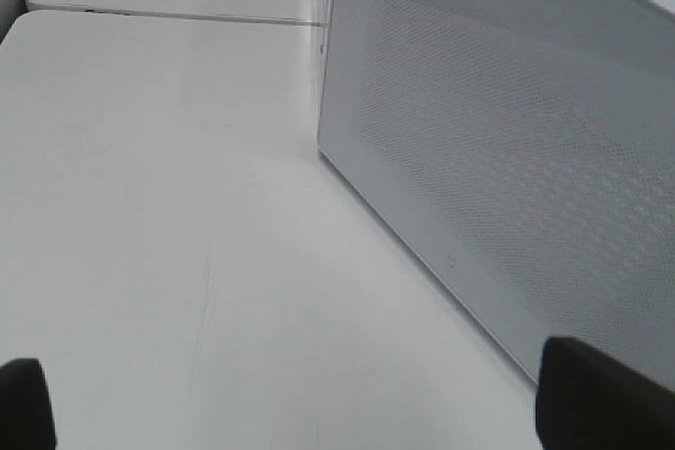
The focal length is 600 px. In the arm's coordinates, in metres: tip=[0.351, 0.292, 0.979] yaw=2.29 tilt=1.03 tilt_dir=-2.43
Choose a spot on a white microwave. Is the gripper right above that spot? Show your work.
White microwave: at (505, 116)
Spot straight below the gripper: below the image
Gap right in the image ≈ 0.118 m
Gap up in the image ≈ 0.213 m
Image right, in the arm's axes = (cos(yaw), sin(yaw)) = (cos(2.29), sin(2.29)) = (-0.659, 0.752)
Image up, in the arm's axes = (-sin(yaw), cos(yaw)) = (-0.752, -0.659)
Move = gap right × image right + gap up × image up = 0.118 × (-0.659, 0.752) + 0.213 × (-0.752, -0.659) = (-0.238, -0.052) m
Goal = tip + move = (0.351, 0.292) + (-0.238, -0.052) = (0.113, 0.240) m
Distance to move = √((-0.238)² + (-0.052)²) = 0.244 m
Lined up (within 0.02 m)? 0.244 ≥ 0.02, so no
